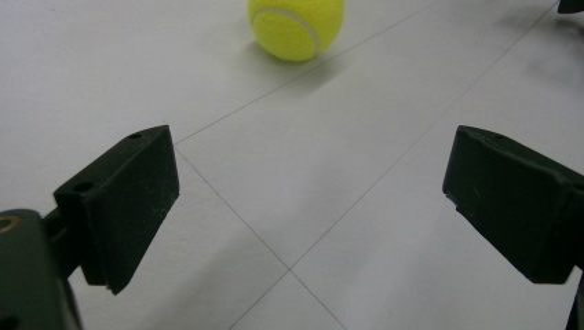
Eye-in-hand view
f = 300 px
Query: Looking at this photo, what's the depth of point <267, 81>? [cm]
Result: Looks like 20.8 cm.
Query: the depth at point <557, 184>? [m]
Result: Close to 0.060 m.
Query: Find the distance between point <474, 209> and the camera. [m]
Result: Estimated at 0.082 m.
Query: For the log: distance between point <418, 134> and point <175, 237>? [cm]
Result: Somewhere around 16.3 cm.
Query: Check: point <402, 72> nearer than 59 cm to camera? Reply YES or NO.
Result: YES
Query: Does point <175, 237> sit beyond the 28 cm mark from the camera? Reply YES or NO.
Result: NO
